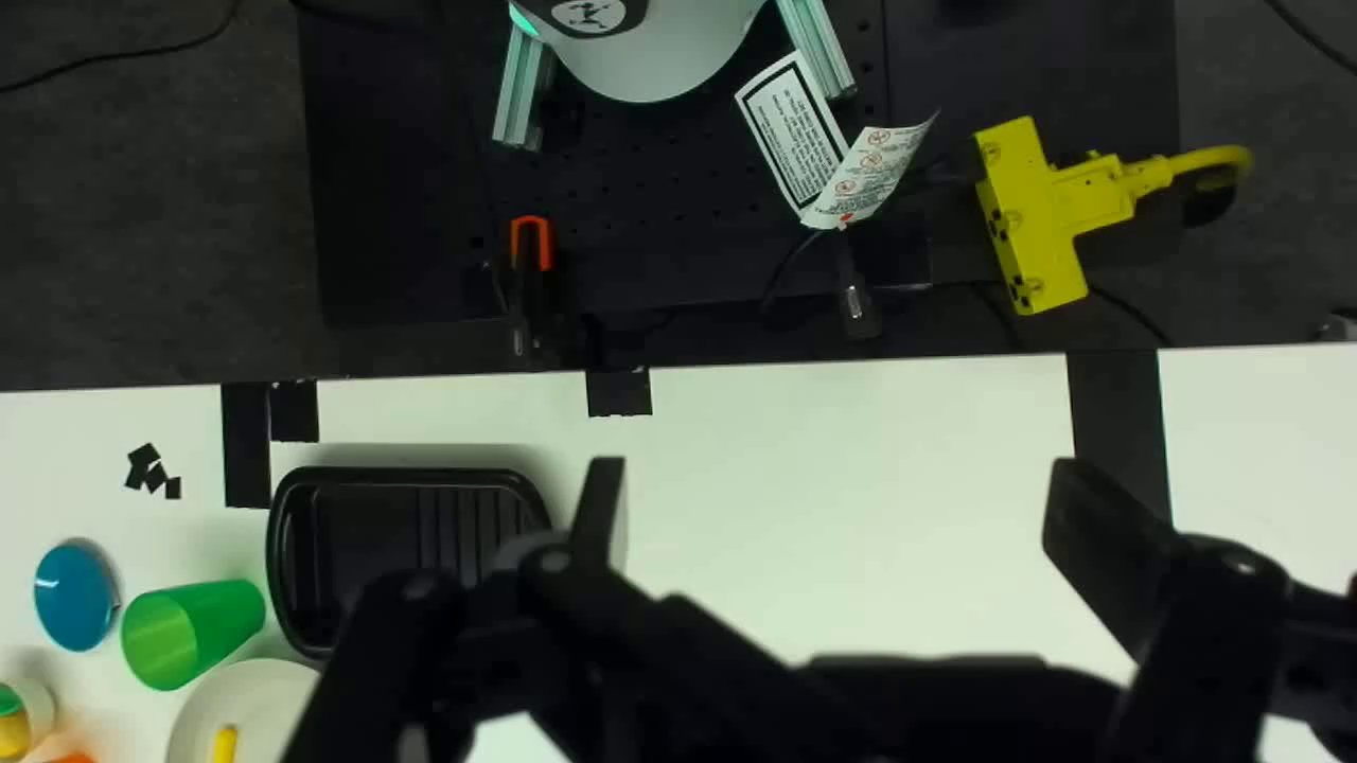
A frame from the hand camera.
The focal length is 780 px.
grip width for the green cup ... 2.6 in
